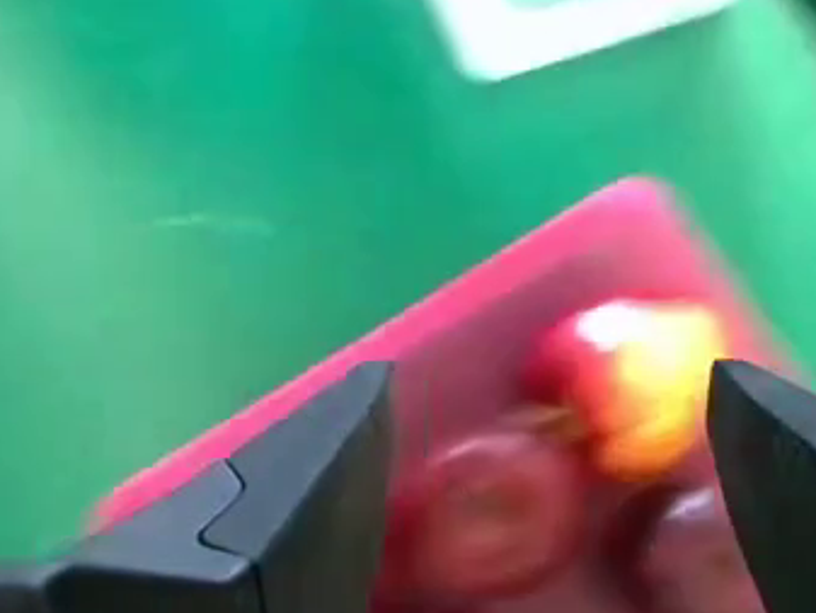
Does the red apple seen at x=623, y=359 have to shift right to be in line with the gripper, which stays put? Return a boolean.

false

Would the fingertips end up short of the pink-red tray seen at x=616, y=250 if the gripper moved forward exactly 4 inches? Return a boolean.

true

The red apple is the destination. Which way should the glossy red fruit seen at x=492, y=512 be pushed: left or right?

right

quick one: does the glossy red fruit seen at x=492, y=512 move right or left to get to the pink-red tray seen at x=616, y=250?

right

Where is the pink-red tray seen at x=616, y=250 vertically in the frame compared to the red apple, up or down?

up

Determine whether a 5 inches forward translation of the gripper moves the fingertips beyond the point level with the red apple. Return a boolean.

false

